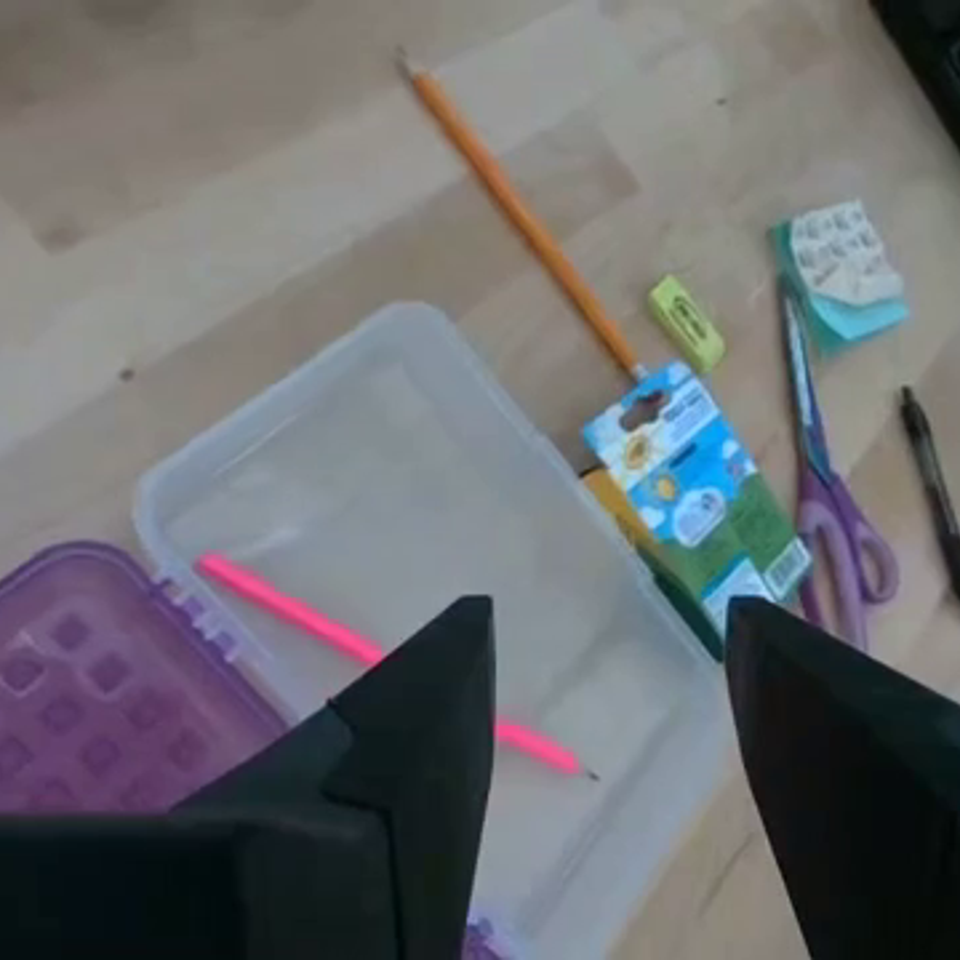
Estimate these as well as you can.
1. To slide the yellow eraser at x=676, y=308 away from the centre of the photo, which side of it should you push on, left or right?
left
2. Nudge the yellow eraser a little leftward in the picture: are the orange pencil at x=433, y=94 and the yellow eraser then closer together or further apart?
closer together
